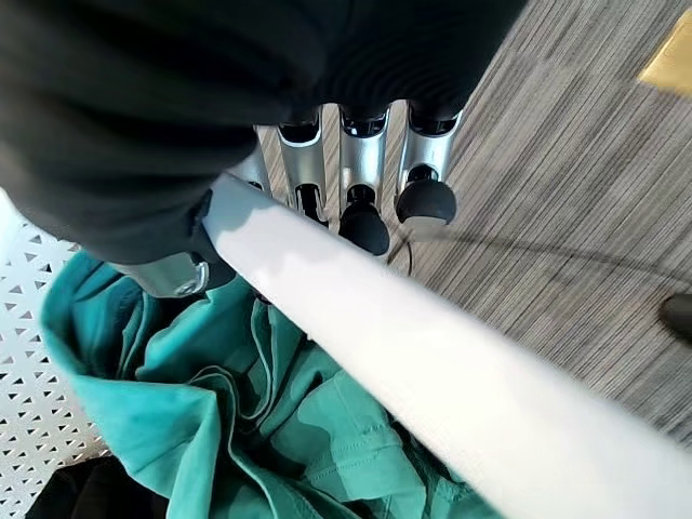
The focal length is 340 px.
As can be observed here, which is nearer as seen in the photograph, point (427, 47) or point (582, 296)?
point (427, 47)

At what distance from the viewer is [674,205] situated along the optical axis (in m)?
0.483

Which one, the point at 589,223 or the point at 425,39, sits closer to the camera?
the point at 425,39

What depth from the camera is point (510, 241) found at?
604 millimetres

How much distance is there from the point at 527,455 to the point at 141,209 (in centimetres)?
6.6

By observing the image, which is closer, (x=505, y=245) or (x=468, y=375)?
(x=468, y=375)

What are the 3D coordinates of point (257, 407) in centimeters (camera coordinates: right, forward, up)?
(-2.9, 14.2, -5.5)

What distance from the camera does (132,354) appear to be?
0.497ft

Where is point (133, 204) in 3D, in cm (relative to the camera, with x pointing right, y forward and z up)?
(-3.0, 5.3, 1.1)

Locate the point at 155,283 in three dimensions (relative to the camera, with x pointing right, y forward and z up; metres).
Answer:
(-0.038, 0.076, -0.002)

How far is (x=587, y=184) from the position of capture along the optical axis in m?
0.542

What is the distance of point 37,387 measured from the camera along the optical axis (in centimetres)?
24.3

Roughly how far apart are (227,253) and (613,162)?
66.7cm

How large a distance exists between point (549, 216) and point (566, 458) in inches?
25.31

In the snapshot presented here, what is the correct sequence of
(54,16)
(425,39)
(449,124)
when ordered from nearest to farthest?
(54,16)
(425,39)
(449,124)

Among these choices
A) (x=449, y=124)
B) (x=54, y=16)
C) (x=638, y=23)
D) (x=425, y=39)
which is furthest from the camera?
(x=638, y=23)

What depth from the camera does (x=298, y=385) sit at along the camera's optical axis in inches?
5.71

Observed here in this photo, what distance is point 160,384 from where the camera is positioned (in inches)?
5.23

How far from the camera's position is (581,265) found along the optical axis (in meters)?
0.547

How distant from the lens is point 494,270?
24.42 inches

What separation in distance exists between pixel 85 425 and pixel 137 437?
7.04 inches

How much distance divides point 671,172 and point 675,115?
8.3 centimetres

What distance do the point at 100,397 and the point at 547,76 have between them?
2.449ft
